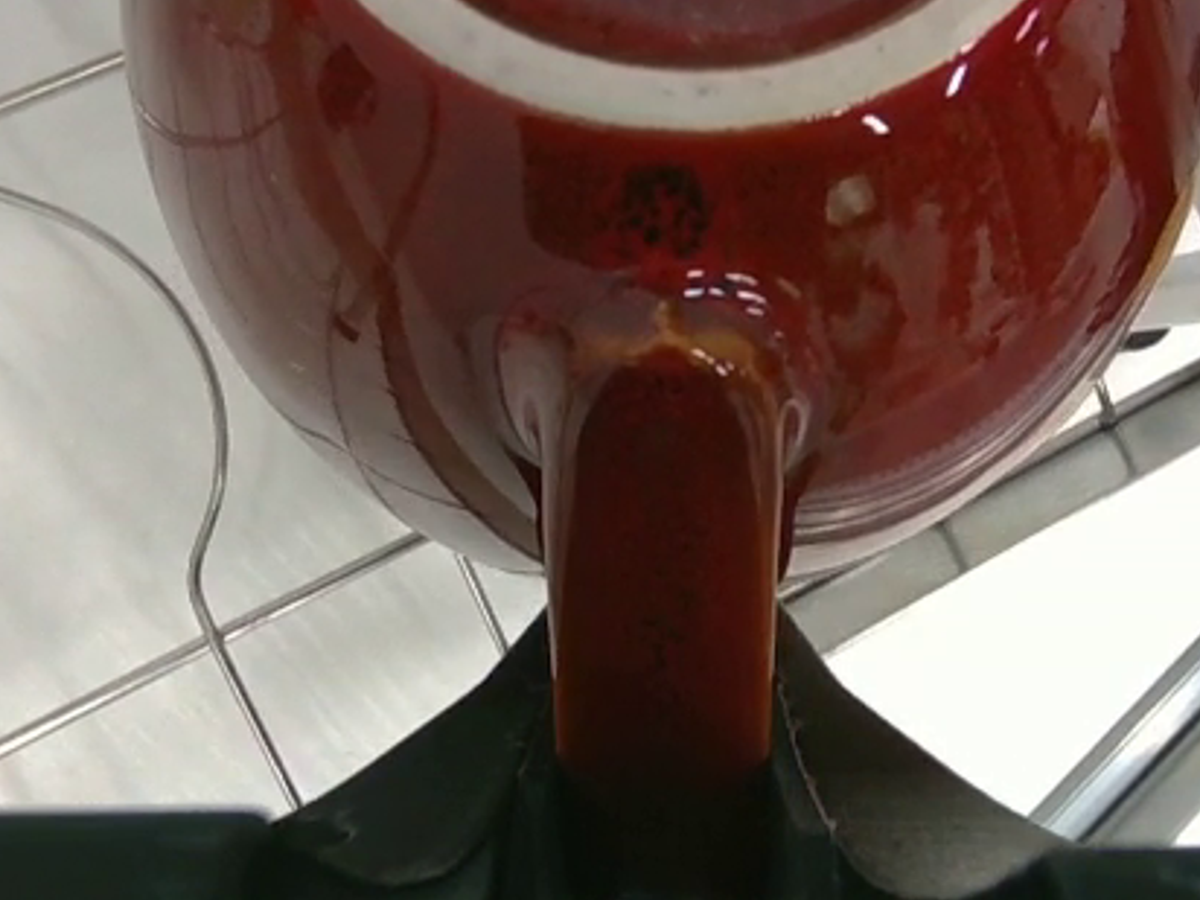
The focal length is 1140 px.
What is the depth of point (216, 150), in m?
0.098
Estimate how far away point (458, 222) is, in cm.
8.5
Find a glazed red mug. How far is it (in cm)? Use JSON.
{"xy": [674, 167], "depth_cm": 7.9}
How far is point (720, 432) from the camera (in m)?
0.078
